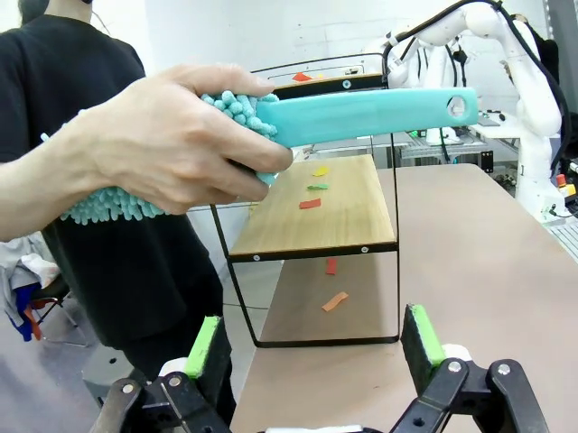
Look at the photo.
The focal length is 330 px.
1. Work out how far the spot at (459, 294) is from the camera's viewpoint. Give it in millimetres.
472
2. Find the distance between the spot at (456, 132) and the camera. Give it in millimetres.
2097
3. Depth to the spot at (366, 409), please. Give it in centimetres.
32.9
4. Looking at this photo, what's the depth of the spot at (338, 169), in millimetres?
626
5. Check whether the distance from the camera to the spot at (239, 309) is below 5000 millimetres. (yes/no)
Yes.
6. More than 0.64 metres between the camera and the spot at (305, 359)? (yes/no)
No.
